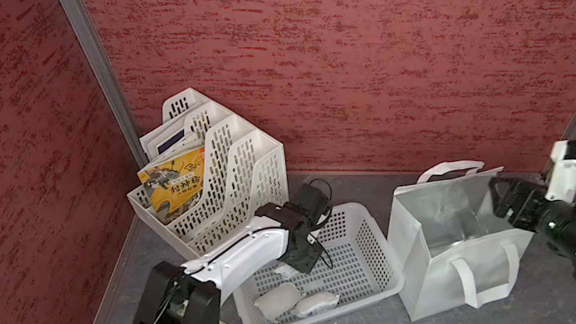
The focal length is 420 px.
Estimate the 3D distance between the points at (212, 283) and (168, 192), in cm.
54.4
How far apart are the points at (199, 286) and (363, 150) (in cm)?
78.6
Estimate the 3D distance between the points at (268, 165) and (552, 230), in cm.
56.7
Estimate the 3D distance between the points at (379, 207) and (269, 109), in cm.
39.6
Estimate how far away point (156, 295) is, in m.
0.503
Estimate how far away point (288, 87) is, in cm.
104.3
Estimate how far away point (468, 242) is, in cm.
78.6
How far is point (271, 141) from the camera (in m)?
0.930
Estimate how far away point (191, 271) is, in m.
0.527
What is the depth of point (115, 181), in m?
1.078
